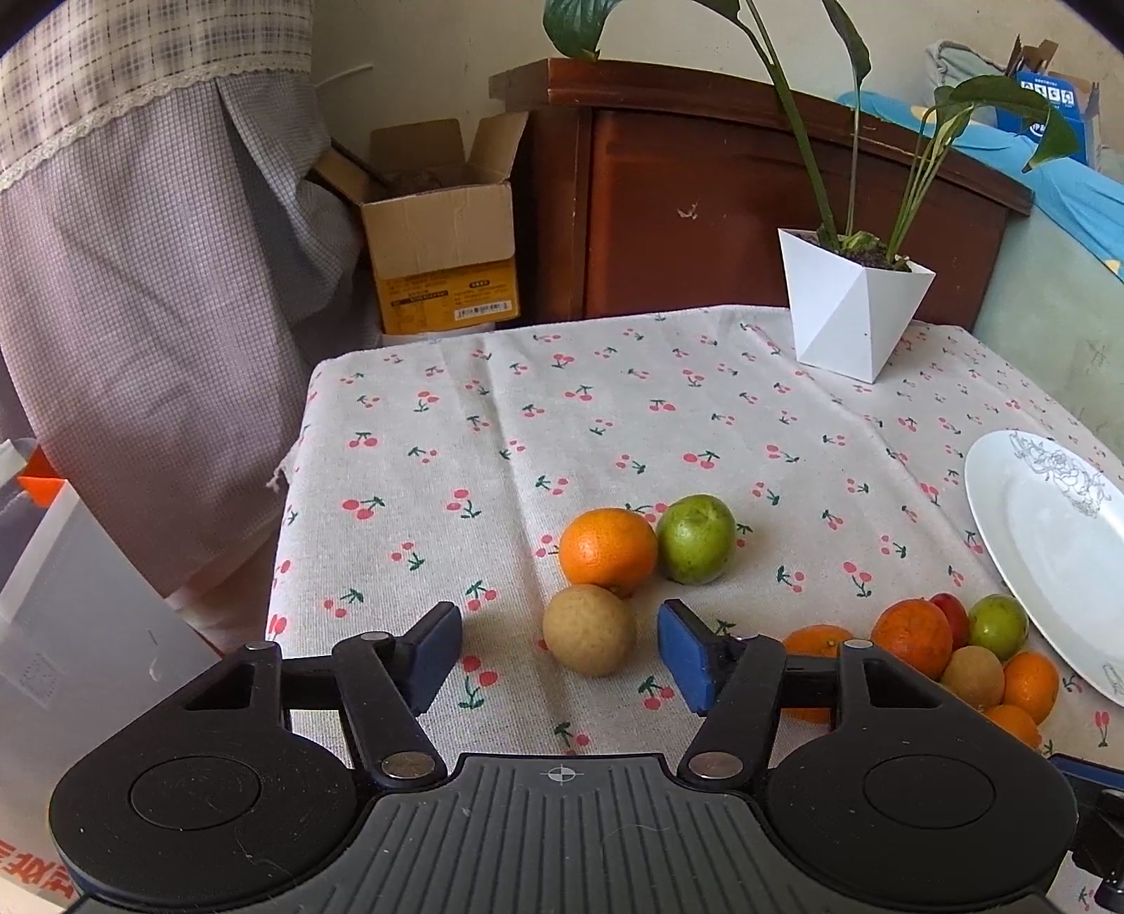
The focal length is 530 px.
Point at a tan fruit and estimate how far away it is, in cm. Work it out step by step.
Location: (588, 638)
Endpoints: (544, 608), (632, 652)
Size in the image = √((632 − 544)² + (652 − 608)²) = 98 px
Physical size ≈ 2.9 cm
Depth = focal length × physical size ÷ size in the image = 530 × 2.9 ÷ 98 = 15.7 cm
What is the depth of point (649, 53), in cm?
51.4
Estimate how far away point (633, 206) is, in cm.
29.4
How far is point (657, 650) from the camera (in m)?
0.157
